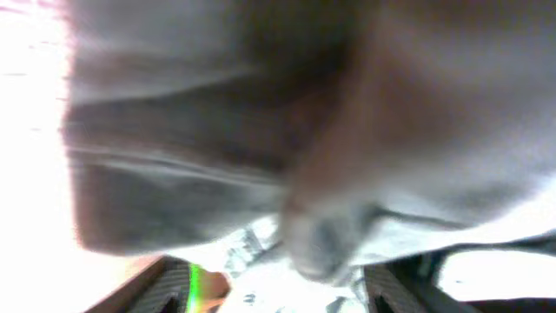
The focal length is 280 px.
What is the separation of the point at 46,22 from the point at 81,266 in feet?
0.32

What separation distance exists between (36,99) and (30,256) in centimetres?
7.6

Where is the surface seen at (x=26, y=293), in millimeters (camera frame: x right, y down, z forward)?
(-109, 59, 121)

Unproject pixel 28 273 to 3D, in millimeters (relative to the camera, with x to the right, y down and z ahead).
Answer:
(-91, 42, 102)

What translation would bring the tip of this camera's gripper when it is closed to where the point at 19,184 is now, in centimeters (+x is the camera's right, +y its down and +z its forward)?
(-5.3, -2.8, -3.7)

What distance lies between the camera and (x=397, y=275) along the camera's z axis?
7.0 cm

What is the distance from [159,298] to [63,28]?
0.06m

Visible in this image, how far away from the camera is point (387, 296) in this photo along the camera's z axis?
0.245ft

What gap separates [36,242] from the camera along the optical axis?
8.1cm

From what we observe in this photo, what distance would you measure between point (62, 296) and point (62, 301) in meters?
0.01

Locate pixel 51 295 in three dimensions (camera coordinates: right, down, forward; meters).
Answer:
(-0.104, 0.063, 0.127)

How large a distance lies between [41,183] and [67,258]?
5.0cm

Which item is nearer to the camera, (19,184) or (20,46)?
(20,46)

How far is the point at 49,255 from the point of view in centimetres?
9.0

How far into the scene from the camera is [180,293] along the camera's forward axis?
0.281 ft

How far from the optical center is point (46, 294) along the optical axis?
0.12 m

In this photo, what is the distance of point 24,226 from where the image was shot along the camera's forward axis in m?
0.07

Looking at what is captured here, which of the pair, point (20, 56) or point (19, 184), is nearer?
point (20, 56)

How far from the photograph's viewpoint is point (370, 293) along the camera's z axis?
3.43 inches

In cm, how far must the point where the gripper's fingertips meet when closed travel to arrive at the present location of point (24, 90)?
7.9

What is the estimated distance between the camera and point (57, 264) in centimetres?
9.7

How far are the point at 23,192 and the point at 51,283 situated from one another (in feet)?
0.26
